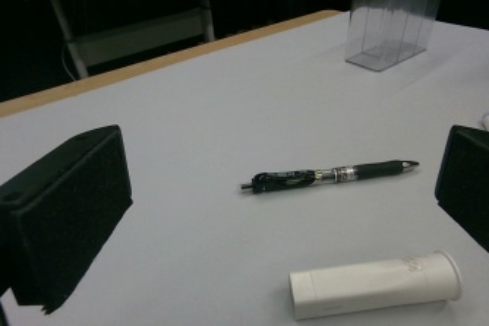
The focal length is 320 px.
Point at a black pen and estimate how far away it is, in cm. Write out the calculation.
Pixel: (328, 174)
Edges: (240, 185), (417, 163)
Size in the image = √((417 − 240)² + (185 − 163)²) = 178 px
Real size ≈ 14.8 cm
Depth = focal length × real size ÷ size in the image = 320 × 14.8 ÷ 178 = 26.6 cm
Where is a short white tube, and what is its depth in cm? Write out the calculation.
Pixel: (374, 282)
Edges: (292, 296), (459, 274)
Size in the image = √((459 − 292)² + (296 − 274)²) = 168 px
Real size ≈ 8.9 cm
Depth = focal length × real size ÷ size in the image = 320 × 8.9 ÷ 168 = 17.0 cm
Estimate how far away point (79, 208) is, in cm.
6.7
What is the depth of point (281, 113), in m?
0.352
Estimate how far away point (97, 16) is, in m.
1.851
